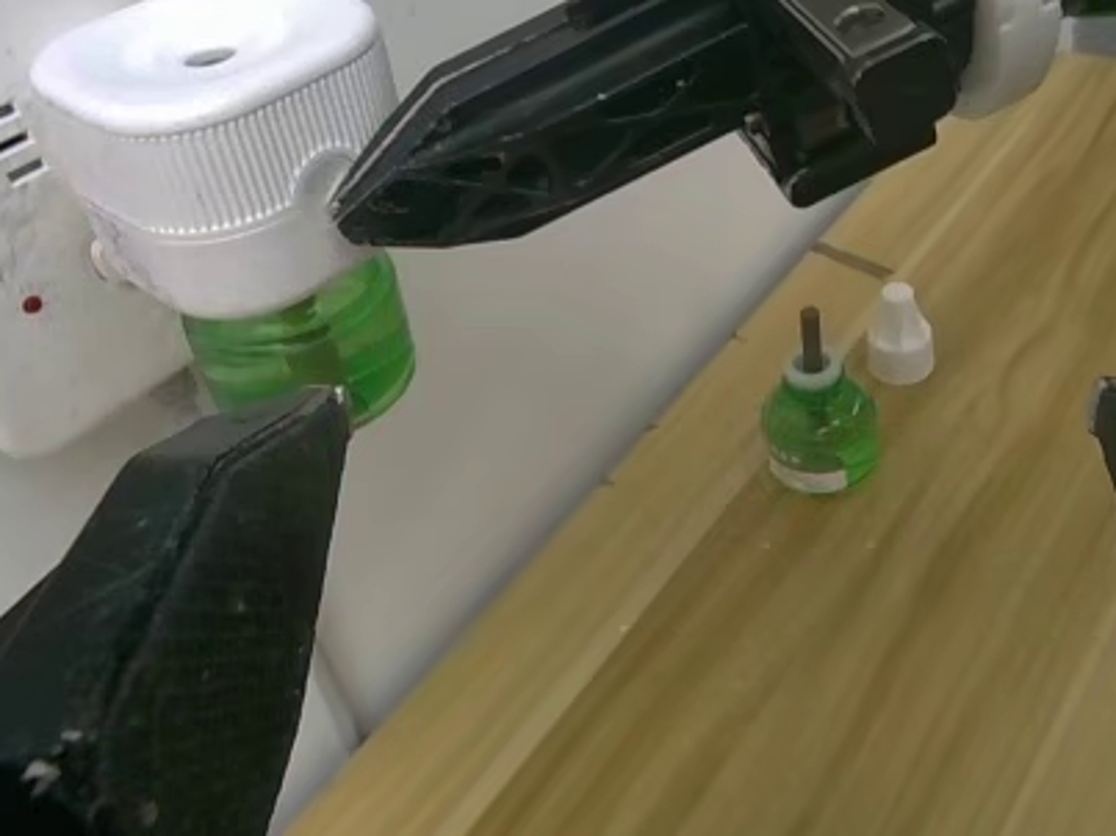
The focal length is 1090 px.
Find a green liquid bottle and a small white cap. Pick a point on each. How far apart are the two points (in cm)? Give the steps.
Green liquid bottle: pixel (818, 422), depth ≈ 40.9 cm
Small white cap: pixel (898, 339), depth ≈ 45.3 cm
Offset in the image plane ≈ 5.1 cm
Depth offset = 45.3 - 40.9 = 4.4 cm
Straight-line distance = sqrt(offset in the image plane^2 + depth offset^2) = sqrt(5.1^2 + 4.4^2) = 6.7 cm
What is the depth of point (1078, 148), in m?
0.547
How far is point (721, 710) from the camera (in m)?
0.371
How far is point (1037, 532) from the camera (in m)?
0.393
